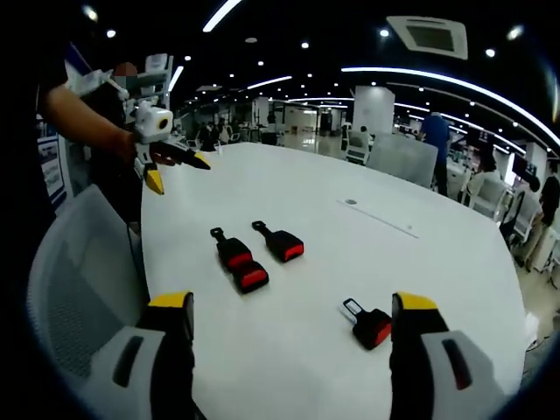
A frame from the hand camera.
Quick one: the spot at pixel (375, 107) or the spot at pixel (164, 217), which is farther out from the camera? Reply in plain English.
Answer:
In terms of distance to the camera, between the spot at pixel (164, 217) and the spot at pixel (375, 107) the larger belongs to the spot at pixel (375, 107).
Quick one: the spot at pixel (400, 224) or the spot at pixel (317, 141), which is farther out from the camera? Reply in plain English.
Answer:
In terms of distance to the camera, between the spot at pixel (317, 141) and the spot at pixel (400, 224) the larger belongs to the spot at pixel (317, 141).
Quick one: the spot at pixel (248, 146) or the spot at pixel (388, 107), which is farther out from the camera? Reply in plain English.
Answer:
In terms of distance to the camera, between the spot at pixel (388, 107) and the spot at pixel (248, 146) the larger belongs to the spot at pixel (388, 107).
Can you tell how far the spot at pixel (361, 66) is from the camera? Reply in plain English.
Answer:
The distance between the lens and the spot at pixel (361, 66) is 10.5 feet.
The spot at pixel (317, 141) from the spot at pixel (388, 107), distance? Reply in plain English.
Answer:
The distance of the spot at pixel (317, 141) from the spot at pixel (388, 107) is about 8.4 feet.
